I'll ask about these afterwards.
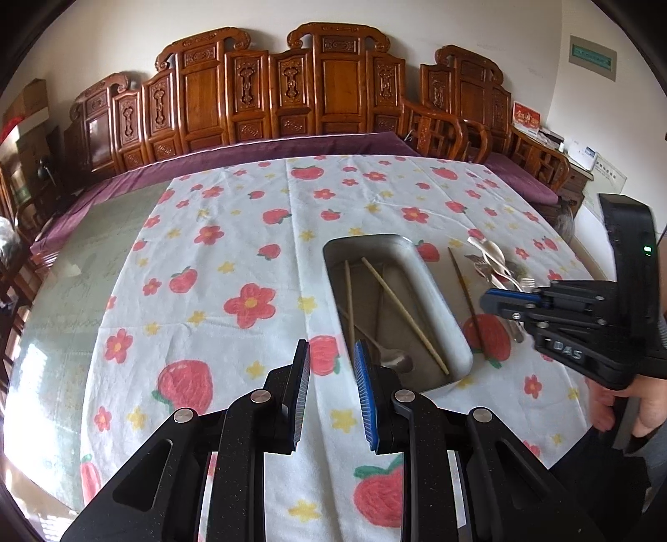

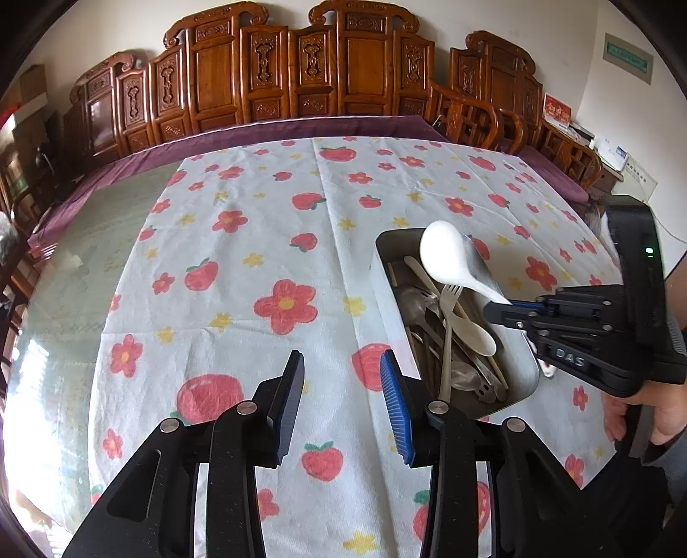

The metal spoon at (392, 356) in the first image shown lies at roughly 27 centimeters from the camera.
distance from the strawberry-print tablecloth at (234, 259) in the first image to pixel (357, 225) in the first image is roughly 21 centimeters
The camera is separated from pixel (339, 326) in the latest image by 27 centimeters.
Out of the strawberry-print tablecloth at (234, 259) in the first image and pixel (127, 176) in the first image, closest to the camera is the strawberry-print tablecloth at (234, 259) in the first image.
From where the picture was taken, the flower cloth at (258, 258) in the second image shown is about 32 centimeters away.
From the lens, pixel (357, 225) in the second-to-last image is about 43 centimeters away.
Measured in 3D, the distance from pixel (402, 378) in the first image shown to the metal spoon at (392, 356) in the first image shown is 3 centimeters.
